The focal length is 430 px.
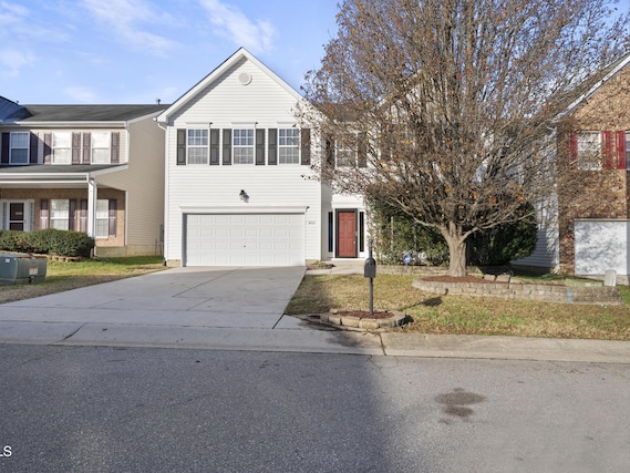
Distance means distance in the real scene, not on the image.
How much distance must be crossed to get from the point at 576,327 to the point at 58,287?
1146 centimetres

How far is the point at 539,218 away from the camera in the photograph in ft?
49.9

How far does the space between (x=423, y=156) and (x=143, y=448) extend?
8.17 m

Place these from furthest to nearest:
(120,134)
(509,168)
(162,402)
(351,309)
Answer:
(120,134) → (509,168) → (351,309) → (162,402)

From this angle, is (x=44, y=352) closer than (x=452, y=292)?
Yes

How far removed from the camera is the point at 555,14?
8.79 meters

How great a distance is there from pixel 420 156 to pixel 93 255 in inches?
553

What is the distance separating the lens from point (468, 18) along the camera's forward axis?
9.27m

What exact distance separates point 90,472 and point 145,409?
1.04 metres

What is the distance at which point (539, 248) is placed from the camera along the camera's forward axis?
1643 cm

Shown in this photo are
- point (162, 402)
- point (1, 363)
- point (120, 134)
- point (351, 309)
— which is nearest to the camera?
point (162, 402)

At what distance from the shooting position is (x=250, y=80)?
17573 mm

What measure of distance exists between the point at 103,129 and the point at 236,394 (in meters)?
20.1

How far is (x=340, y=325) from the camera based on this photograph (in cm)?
701

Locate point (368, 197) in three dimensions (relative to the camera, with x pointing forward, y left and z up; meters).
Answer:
(11.81, -1.48, 1.07)

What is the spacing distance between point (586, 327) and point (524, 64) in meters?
5.53

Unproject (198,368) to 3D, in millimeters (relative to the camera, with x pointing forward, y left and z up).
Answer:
(5107, 1368, -1556)

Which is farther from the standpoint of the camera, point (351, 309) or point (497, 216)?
point (497, 216)

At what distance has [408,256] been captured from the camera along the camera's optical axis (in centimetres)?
1408

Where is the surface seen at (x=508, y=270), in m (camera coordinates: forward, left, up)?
(14.54, -6.69, -1.18)

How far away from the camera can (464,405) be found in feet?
13.1

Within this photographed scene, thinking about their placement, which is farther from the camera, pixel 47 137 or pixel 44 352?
pixel 47 137

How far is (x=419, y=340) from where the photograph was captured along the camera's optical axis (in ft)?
20.7
